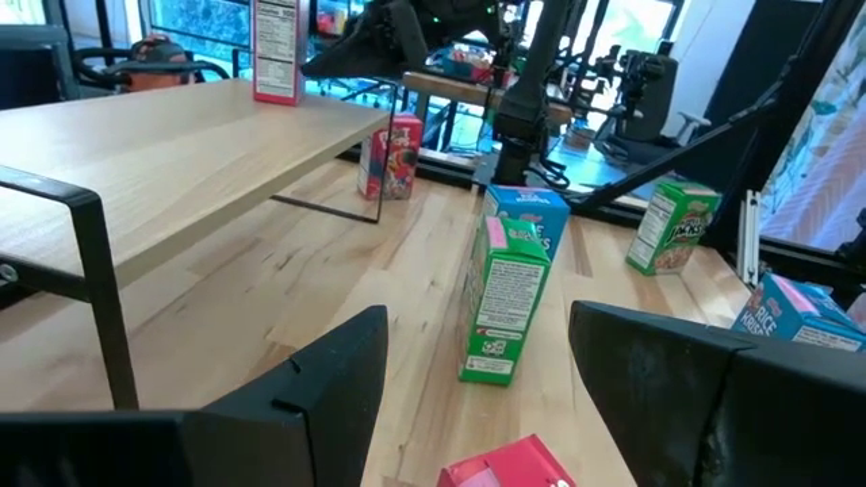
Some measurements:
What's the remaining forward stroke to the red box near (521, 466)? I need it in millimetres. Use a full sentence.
Along the tool axis, the red box near (521, 466) sits beyond the tool tip by 20 mm.

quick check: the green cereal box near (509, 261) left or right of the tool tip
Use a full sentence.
For alignment with the green cereal box near (509, 261), the direction of travel is right.

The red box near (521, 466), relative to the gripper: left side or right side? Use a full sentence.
To bring the tool in line with the red box near (521, 466), nudge it right.

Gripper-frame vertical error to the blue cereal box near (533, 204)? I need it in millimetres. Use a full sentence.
In the gripper frame, the vertical correction needed to align with the blue cereal box near (533, 204) is 46 mm down.

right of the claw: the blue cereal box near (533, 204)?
Yes.

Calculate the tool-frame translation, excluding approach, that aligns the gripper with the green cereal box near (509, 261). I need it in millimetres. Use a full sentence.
In gripper coordinates, pointing the fingers straight at the green cereal box near (509, 261) calls for a shift of 39 mm right and 58 mm down.

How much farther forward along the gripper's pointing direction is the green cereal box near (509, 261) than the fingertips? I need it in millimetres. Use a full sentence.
Along where the gripper points, the separation between its tips and the green cereal box near (509, 261) is 187 mm.

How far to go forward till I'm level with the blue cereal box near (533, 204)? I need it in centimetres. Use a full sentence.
Measured along the approach axis, the fingertips are short of the blue cereal box near (533, 204) by 30.0 cm.

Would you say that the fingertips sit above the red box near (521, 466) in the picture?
Yes.

